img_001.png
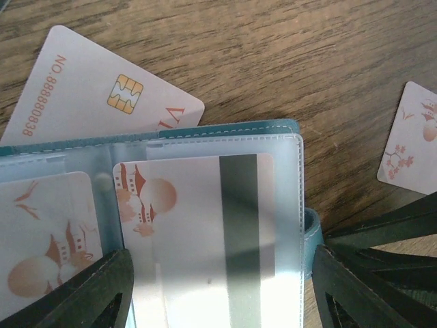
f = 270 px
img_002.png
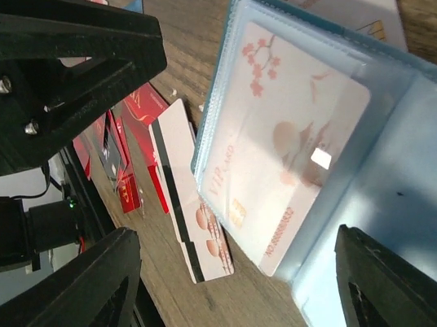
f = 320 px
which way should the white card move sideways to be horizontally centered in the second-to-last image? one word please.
right

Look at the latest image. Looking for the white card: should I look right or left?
right

